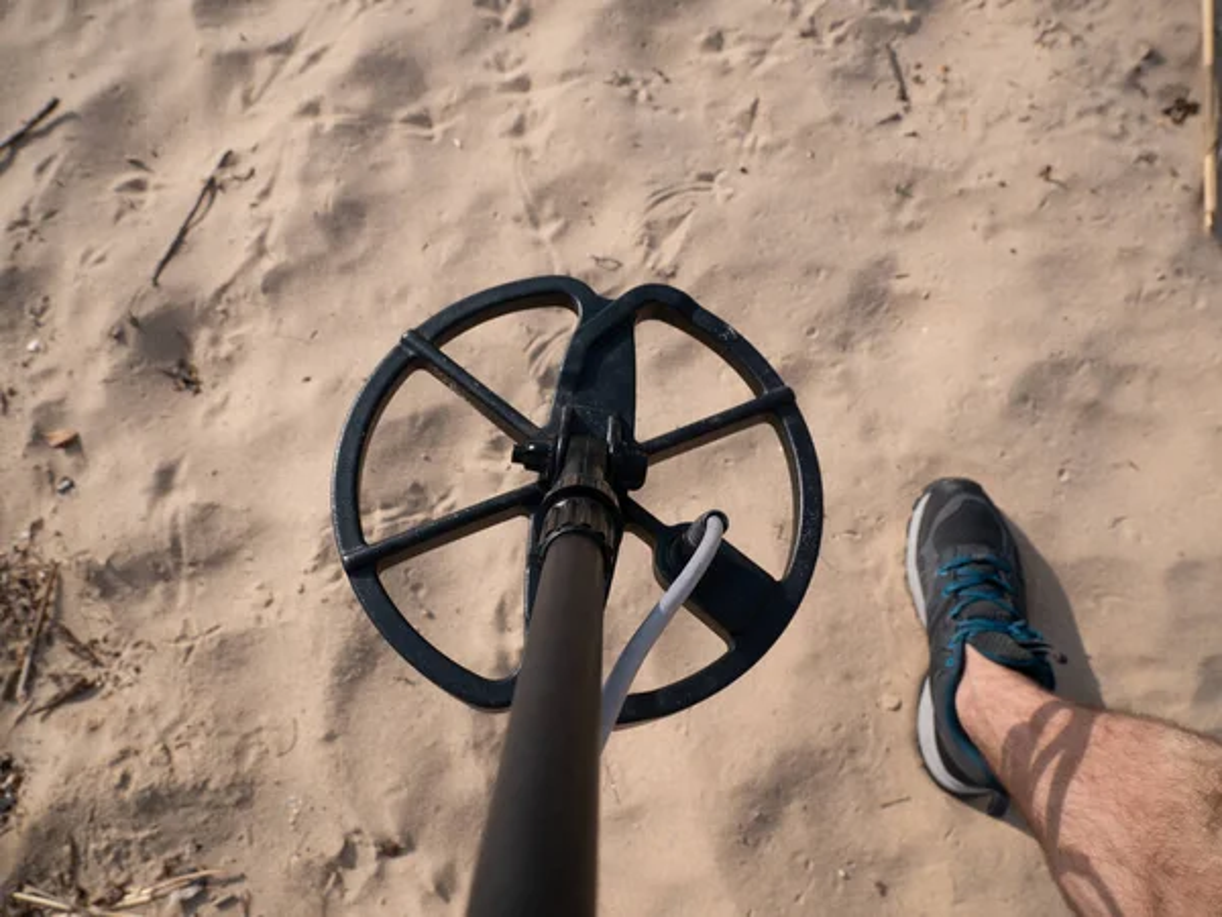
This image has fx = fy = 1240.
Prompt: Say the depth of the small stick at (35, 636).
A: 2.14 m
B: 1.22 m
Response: B

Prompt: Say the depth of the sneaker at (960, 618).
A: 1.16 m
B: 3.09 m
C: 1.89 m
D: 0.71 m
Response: A

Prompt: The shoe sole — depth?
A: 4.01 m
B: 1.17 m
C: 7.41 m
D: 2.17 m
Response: B

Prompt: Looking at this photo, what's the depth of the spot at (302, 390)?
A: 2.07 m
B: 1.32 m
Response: B

